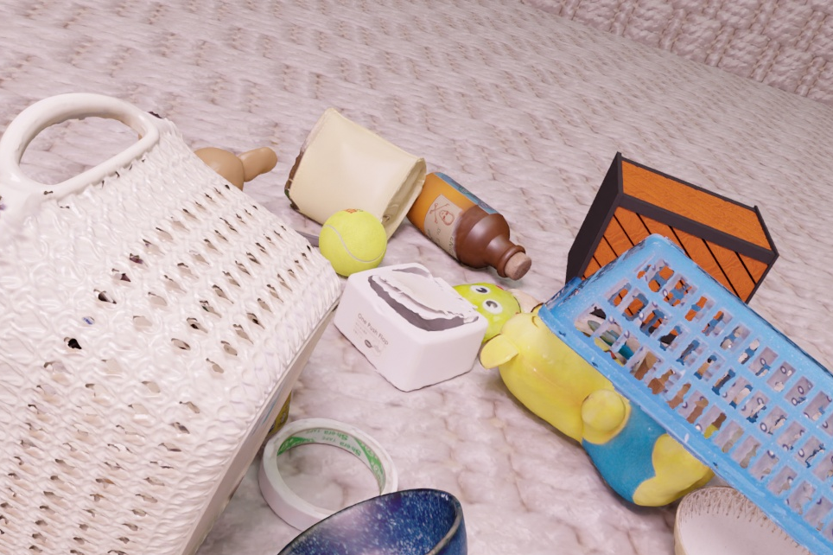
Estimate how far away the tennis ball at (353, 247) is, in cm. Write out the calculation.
Edges: (318, 243), (387, 243)
Physical size ≈ 6.6 cm
Size in pixels = 387 − 318 = 69 px
Focal length ≈ 790 px
Depth = focal length × physical size ÷ size in pixels = 790 × 6.6 ÷ 69 = 75.6 cm
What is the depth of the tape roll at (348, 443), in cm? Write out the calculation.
Edges: (262, 495), (381, 445)
Physical size ≈ 8.7 cm
Size in pixels = √((381 − 262)² + (495 − 445)²) = 129 px
Depth = focal length × physical size ÷ size in pixels = 790 × 8.7 ÷ 129 = 53.3 cm
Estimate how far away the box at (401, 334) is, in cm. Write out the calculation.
Edges: (352, 274), (465, 372)
Physical size ≈ 12.8 cm
Size in pixels = √((465 − 352)² + (372 − 274)²) = 150 px
Depth = focal length × physical size ÷ size in pixels = 790 × 12.8 ÷ 150 = 67.4 cm
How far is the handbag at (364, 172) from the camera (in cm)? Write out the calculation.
Edges: (300, 150), (409, 210)
Physical size ≈ 13.1 cm
Size in pixels = √((409 − 300)² + (210 − 150)²) = 124 px
Depth = focal length × physical size ÷ size in pixels = 790 × 13.1 ÷ 124 = 83.5 cm
